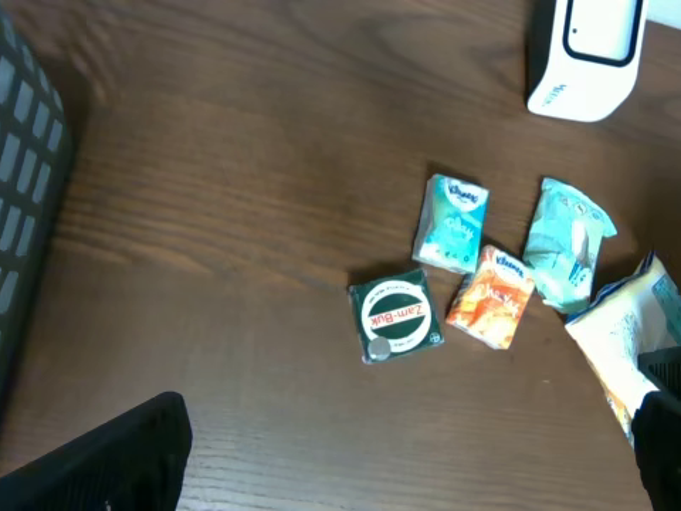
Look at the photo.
In this image, the depth of the tissue packet at (x=453, y=213) is roughly fifteen inches.
In this image, the depth of the orange packet at (x=497, y=290) is roughly fifteen inches.
In the photo, the orange packet at (x=497, y=290) is found to the right of the gripper.
